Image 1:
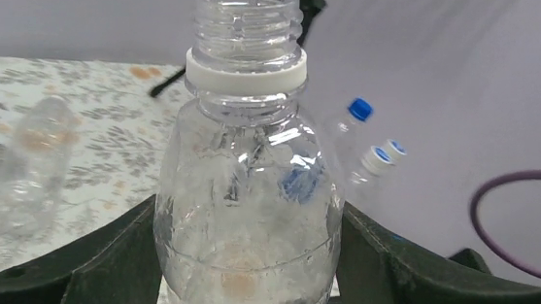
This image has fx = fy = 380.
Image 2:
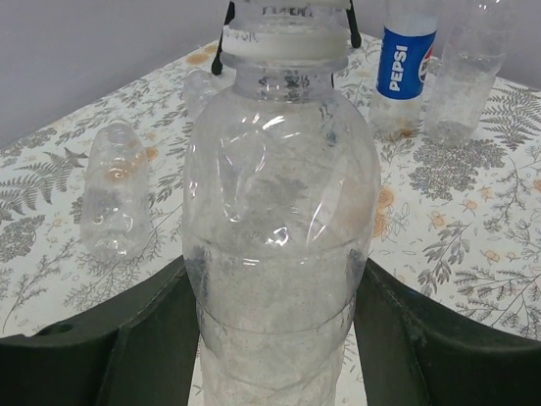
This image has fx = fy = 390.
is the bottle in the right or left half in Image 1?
Left.
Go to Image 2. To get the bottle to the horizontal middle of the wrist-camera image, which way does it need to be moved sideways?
Left.
